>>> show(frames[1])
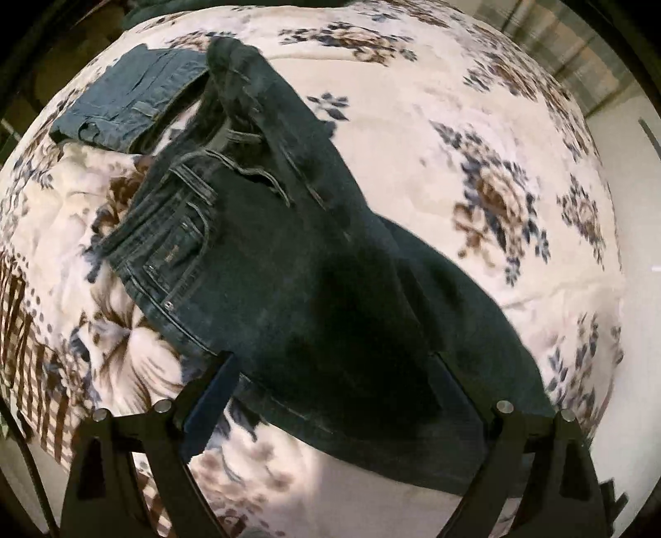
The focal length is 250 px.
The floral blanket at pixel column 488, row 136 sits 31 cm from the camera.
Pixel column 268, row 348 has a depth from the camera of 20 cm.
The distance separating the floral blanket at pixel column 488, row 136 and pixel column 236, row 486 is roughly 57 cm.
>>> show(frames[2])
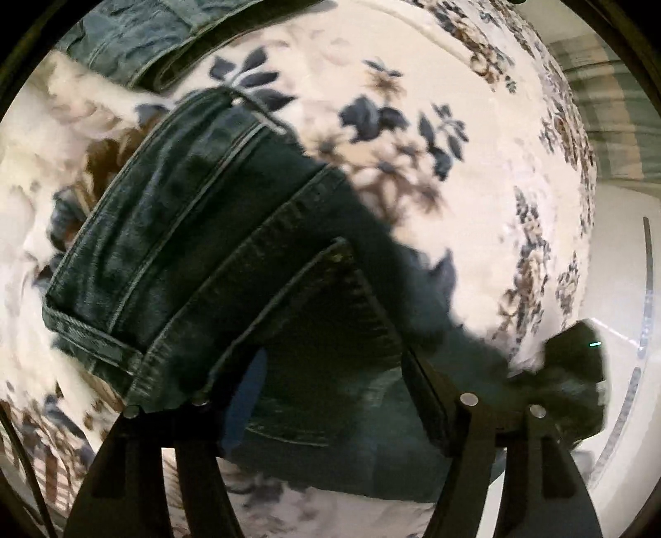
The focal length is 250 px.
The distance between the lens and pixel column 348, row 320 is 13 cm.
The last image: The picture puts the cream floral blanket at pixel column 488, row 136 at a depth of 21 cm.
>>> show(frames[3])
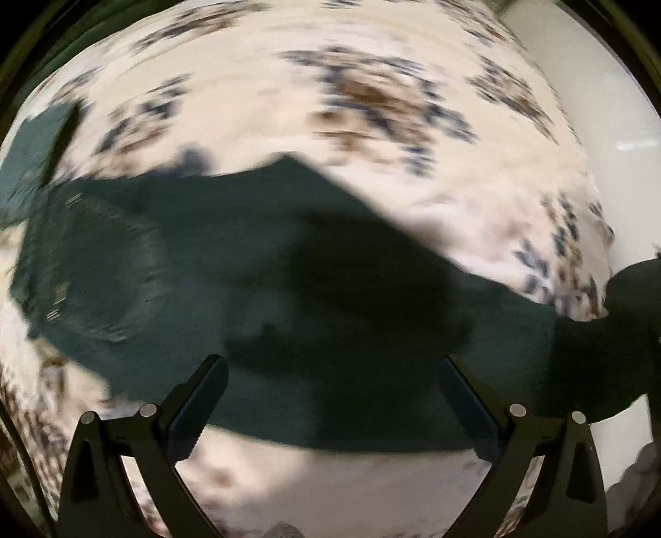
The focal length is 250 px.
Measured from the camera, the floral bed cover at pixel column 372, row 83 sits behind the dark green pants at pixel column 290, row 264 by 5 cm.
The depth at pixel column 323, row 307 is 18 cm.
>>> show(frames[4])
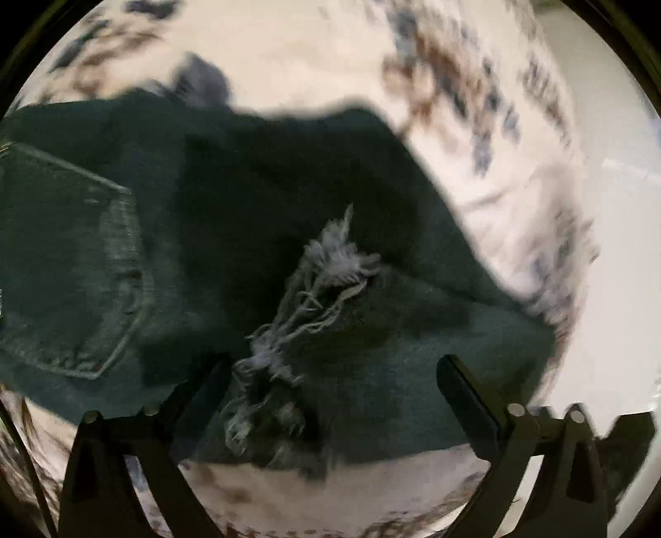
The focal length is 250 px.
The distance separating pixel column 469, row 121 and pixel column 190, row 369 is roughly 26 cm.
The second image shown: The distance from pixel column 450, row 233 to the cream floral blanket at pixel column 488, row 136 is 15 cm.
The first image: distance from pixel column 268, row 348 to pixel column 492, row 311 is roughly 22 cm
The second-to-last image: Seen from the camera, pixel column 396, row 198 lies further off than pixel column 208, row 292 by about 4 cm.
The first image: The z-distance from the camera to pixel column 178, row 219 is 20 cm.
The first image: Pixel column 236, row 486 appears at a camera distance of 17 cm.
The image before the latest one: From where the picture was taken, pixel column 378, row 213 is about 20 cm away.
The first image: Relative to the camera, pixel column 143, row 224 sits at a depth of 19 cm.
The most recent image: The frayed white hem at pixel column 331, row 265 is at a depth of 13 cm.
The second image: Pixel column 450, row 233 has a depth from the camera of 19 cm.
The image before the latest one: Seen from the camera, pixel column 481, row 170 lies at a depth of 23 cm.
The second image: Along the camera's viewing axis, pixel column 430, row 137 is 17 cm out.
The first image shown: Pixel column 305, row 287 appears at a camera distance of 21 cm.
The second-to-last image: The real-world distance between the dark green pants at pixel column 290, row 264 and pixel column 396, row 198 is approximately 11 cm.
